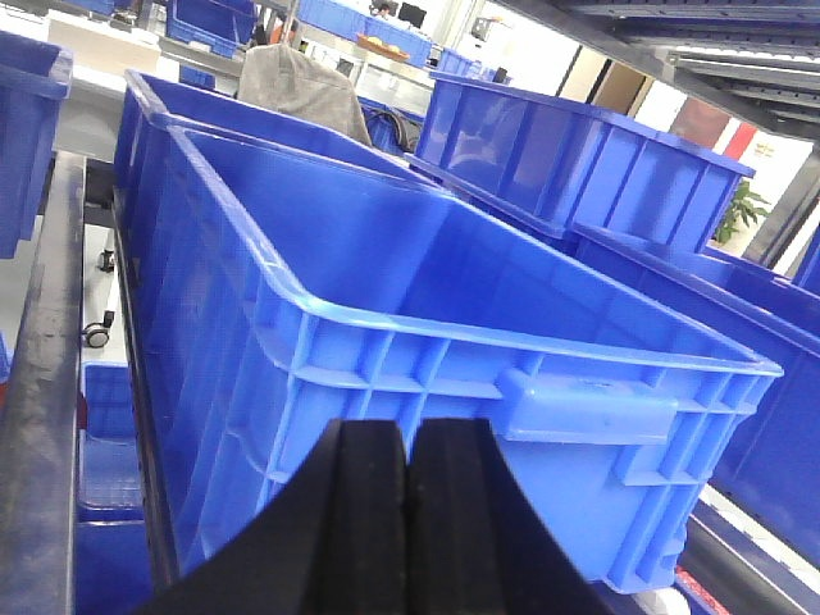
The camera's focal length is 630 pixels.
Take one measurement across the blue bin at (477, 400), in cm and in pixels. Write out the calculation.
True size ≈ 40.9 cm
Edges: (142, 342), (726, 444)
Size in pixels = √((726 - 142)² + (444 - 342)²) = 593 px
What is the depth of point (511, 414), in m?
0.274
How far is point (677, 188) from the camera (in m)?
0.900
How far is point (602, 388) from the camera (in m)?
0.304
